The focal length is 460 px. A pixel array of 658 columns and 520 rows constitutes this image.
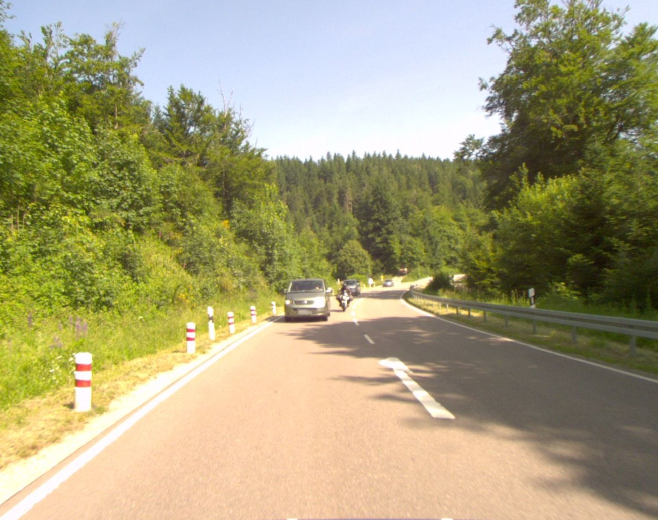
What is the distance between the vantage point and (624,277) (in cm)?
1633

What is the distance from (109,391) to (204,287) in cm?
1617

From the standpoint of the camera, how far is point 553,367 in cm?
922

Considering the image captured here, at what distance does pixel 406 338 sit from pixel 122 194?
17.1m

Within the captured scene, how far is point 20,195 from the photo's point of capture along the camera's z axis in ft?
49.6

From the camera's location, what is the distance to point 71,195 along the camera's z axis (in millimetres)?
22104

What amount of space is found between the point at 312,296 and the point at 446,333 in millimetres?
7192

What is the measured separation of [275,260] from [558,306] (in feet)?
86.0

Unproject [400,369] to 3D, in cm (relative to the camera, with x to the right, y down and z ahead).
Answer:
(136, 218, 904)

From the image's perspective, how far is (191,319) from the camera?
1641 centimetres

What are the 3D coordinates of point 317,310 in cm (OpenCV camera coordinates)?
(-60, 227, 2039)

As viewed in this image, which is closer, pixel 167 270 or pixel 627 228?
pixel 627 228

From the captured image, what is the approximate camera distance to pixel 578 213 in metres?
23.9

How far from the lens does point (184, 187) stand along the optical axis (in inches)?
1216

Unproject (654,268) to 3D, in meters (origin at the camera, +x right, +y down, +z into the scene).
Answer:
(11.27, 0.35, 17.04)

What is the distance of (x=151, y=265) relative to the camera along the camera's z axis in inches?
869

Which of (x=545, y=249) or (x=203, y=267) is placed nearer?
(x=545, y=249)

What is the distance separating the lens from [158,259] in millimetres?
23671

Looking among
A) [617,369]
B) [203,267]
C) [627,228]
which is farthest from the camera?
[203,267]

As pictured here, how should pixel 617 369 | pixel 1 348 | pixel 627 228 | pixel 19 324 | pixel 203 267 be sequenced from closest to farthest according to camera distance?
pixel 1 348, pixel 617 369, pixel 19 324, pixel 627 228, pixel 203 267

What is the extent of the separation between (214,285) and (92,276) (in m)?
13.1

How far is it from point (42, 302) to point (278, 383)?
7994 mm

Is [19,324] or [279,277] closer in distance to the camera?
[19,324]
